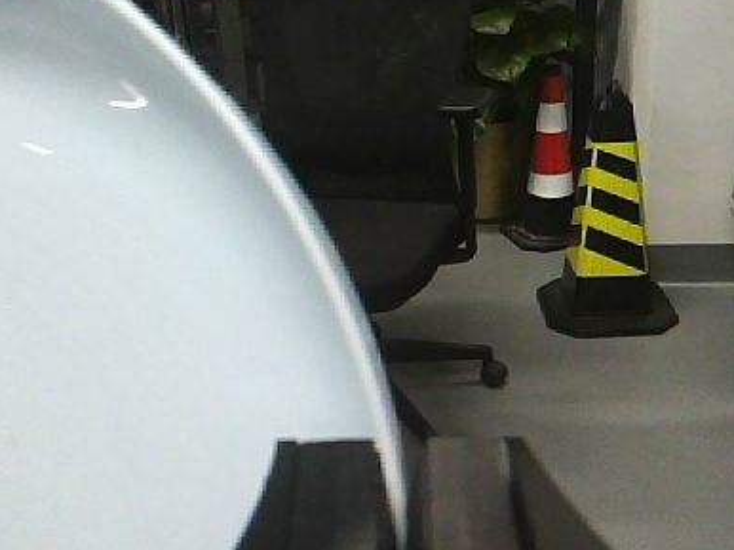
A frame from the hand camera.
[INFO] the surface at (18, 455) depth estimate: 0.5 feet
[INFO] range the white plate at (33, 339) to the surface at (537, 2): 9.2 feet
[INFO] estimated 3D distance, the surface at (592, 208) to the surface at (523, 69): 1.7 feet
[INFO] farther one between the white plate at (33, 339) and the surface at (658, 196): The surface at (658, 196)
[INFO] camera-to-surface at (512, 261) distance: 9.4 feet
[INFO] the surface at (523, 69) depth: 8.6 feet
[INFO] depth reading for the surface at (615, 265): 7.7 feet
